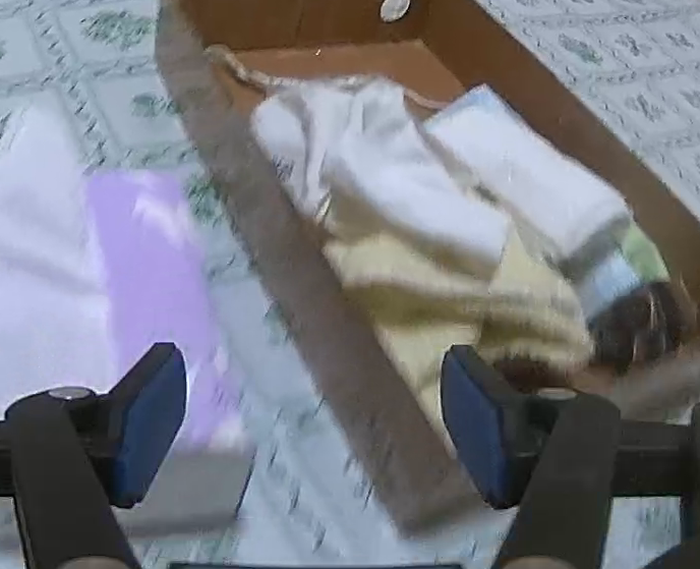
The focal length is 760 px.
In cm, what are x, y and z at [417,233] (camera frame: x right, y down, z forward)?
(2.9, -2.2, 32.8)

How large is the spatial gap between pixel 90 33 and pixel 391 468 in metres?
0.349

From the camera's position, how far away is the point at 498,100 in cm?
46.1

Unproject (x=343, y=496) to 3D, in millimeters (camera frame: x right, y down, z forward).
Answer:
(-2, 86, 301)

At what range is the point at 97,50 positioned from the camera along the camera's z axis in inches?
17.97

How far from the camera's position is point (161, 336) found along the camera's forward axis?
246 millimetres

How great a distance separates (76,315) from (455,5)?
0.383 m

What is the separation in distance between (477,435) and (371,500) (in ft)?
0.662

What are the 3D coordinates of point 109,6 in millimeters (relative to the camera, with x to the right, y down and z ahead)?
(-170, -193, 490)

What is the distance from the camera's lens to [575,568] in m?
0.066

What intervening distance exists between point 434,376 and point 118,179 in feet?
0.513

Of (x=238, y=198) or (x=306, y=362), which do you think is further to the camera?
(x=238, y=198)

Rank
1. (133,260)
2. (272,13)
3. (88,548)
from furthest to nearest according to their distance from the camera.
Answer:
1. (272,13)
2. (133,260)
3. (88,548)

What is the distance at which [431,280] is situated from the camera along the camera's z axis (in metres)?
0.327

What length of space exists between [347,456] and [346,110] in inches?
6.63

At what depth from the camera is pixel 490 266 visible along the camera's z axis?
0.326m

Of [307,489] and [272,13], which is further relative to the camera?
[272,13]

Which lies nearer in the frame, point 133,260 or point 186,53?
point 133,260

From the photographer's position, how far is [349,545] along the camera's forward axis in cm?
28.8

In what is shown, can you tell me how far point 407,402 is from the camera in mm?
268

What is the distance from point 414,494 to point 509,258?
121 millimetres

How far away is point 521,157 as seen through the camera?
0.390 metres

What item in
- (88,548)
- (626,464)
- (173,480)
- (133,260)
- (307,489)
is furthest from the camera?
(307,489)
